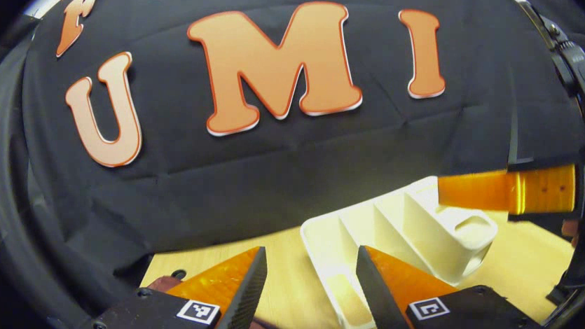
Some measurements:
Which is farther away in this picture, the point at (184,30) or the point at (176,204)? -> point at (176,204)
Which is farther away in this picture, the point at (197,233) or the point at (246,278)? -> point at (197,233)
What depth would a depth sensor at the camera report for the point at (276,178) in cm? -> 57.3
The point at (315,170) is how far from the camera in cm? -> 58.2
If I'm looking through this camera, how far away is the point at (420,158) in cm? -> 63.9
